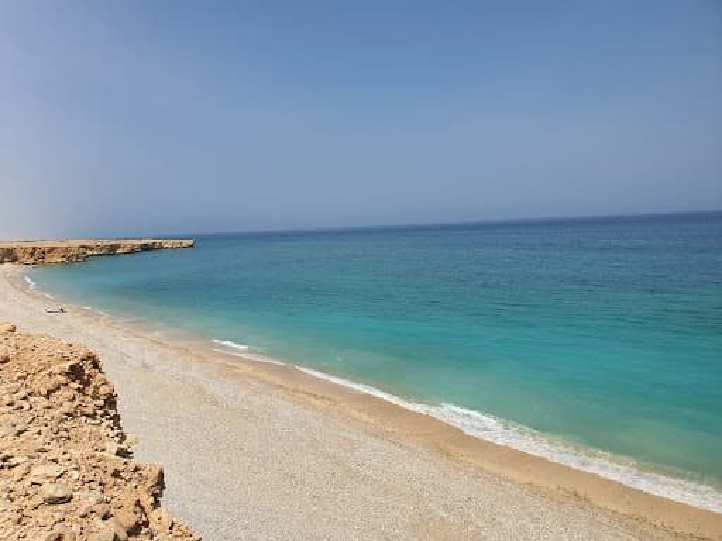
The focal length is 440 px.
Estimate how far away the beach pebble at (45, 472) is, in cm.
481.6
